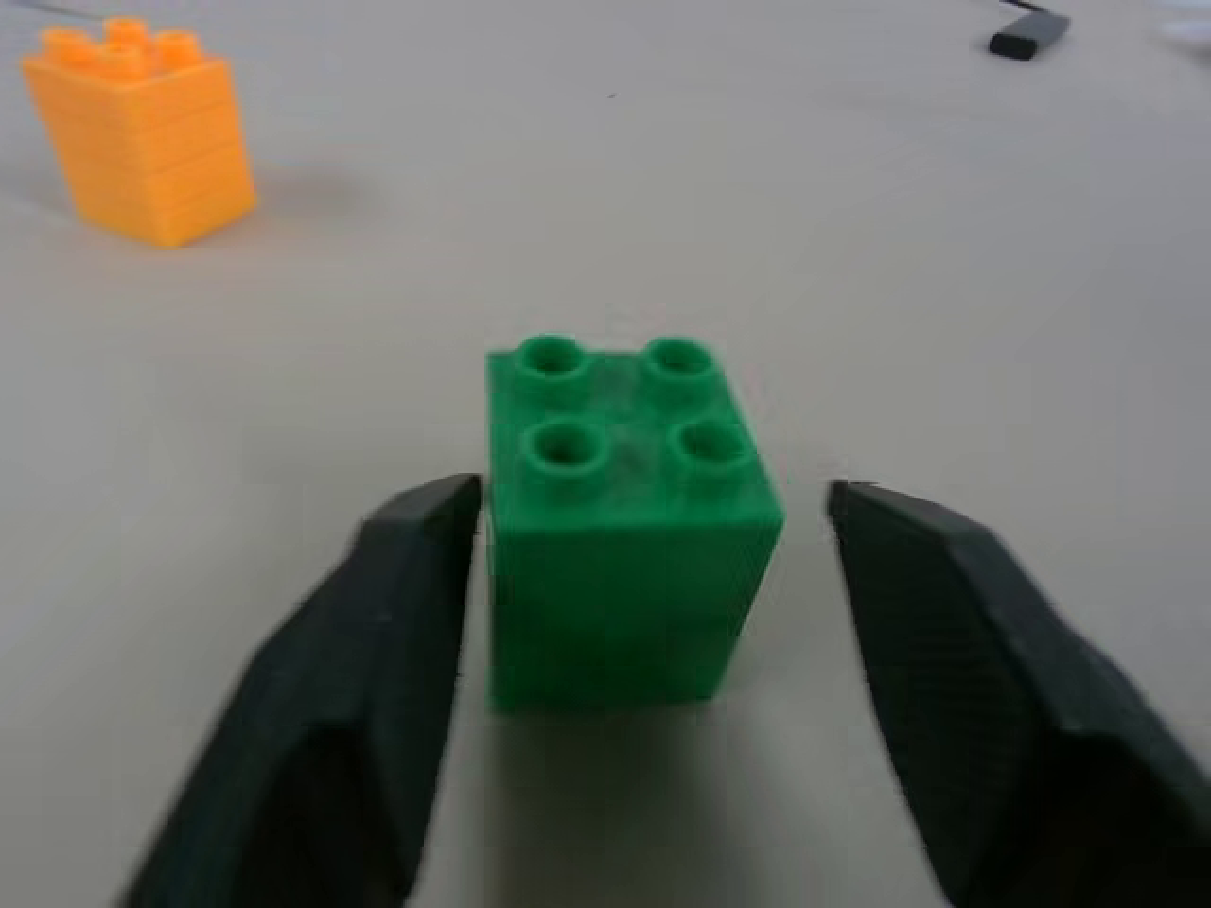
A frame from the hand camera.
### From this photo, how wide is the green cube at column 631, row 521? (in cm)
Approximately 3.3 cm.

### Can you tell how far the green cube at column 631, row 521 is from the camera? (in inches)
Approximately 3.2 in.

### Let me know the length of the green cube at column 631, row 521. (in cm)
Approximately 5.0 cm.

